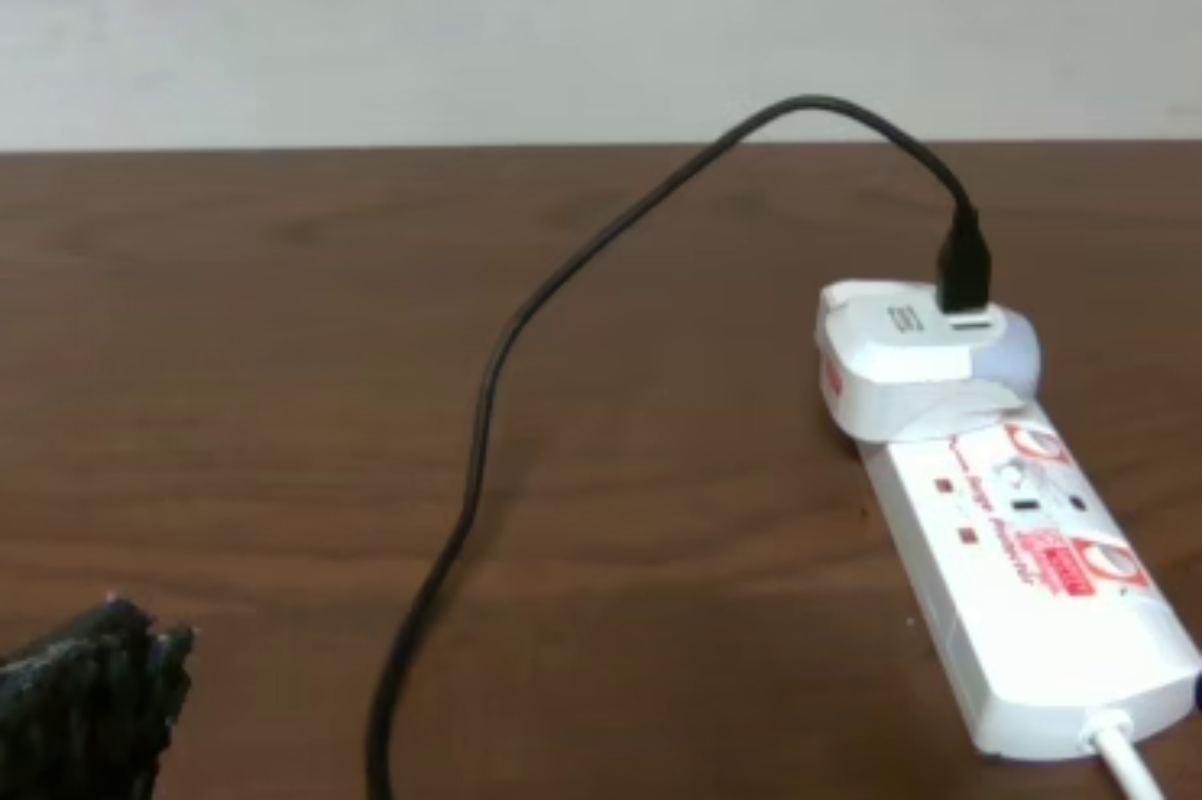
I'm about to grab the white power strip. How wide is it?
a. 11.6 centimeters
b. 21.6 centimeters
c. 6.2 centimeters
c. 6.2 centimeters
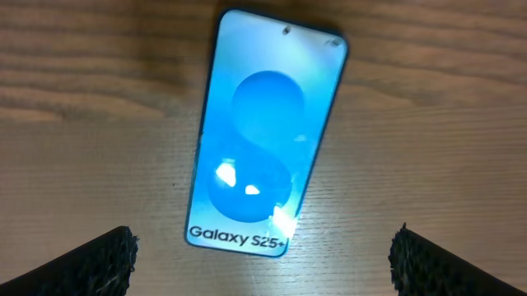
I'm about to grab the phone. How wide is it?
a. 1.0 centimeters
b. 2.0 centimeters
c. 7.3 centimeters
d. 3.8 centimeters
c. 7.3 centimeters
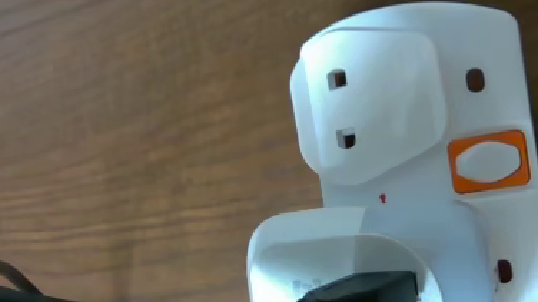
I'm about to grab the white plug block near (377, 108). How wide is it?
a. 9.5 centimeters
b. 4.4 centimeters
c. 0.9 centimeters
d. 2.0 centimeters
b. 4.4 centimeters
